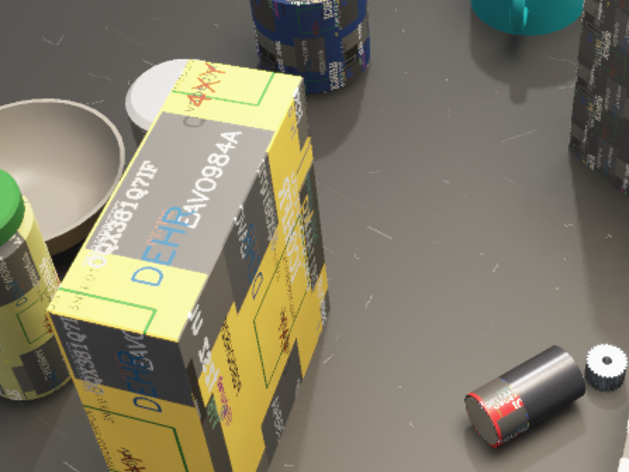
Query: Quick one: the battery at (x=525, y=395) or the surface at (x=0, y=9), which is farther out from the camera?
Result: The surface at (x=0, y=9).
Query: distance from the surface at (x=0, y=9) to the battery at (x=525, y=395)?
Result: 56.1cm.
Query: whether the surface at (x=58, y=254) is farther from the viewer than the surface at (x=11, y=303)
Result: Yes.
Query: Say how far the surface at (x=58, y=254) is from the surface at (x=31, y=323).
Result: 13.4cm.
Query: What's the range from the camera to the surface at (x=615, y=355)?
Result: 71.0cm.
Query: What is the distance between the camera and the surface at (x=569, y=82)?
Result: 88.4cm.
